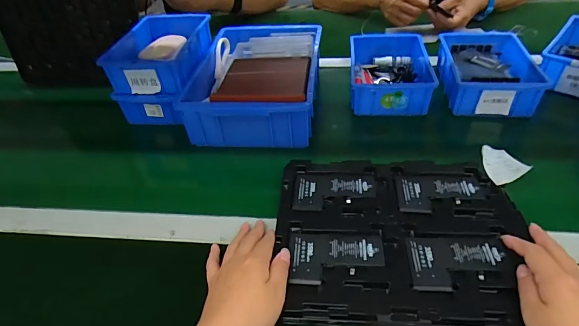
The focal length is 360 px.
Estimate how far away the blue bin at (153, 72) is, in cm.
65.1
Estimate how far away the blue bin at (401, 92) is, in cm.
64.1
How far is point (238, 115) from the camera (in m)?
0.596
